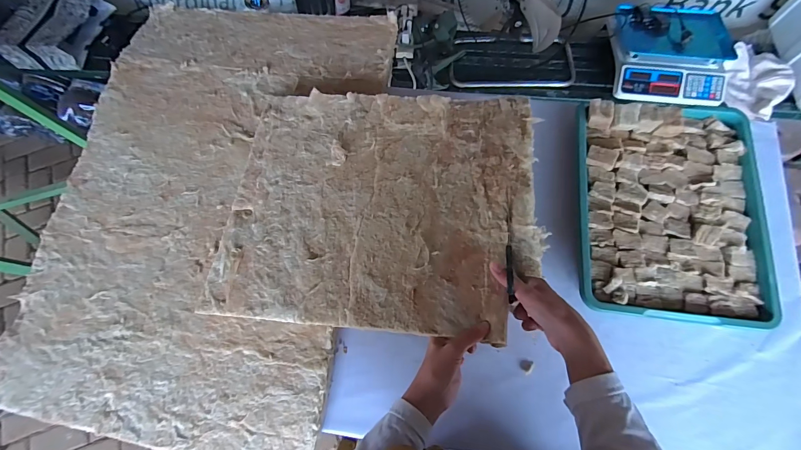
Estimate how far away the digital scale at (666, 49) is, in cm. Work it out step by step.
Endpoints: (613, 56), (737, 56)
Actual span ~ 39.2 cm
Apparent span = 737 - 613 = 124 px
Focal length ~ 340 px
Depth = focal length * actual span / apparent span = 340 * 39.2 / 124 = 107.5 cm
